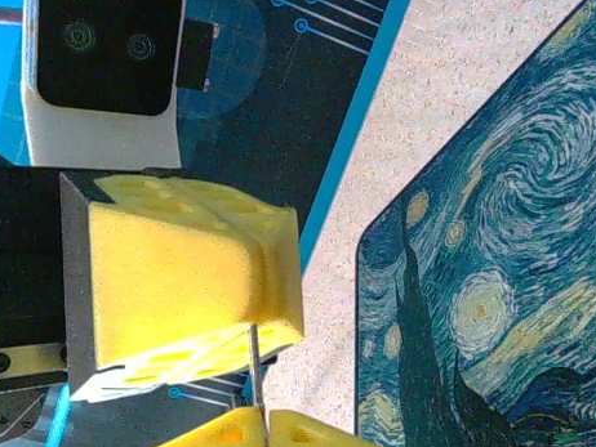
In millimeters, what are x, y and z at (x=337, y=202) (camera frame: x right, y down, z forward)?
(45, -23, 595)

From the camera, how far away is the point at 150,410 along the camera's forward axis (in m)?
0.720

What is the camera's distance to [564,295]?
0.484 ft

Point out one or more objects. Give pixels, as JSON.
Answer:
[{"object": "key", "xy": [254, 370]}]

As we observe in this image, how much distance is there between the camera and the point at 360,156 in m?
0.570

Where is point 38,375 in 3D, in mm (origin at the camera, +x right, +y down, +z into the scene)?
(-78, 46, 144)

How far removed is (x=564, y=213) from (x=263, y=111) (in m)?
0.550

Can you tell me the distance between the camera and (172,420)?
73.2 cm

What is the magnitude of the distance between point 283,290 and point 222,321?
13 millimetres

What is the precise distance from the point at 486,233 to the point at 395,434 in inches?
3.38

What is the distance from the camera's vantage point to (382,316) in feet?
0.781

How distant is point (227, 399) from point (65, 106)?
0.671 meters

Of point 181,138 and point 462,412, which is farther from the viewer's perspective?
point 181,138

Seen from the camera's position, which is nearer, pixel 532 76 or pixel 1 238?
pixel 1 238

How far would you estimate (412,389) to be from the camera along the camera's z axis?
19.9 cm

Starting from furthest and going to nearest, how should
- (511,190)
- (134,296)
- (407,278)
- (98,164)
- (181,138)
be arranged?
(181,138)
(407,278)
(511,190)
(98,164)
(134,296)

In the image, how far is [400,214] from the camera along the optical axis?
254mm

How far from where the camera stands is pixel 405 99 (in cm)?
50.7
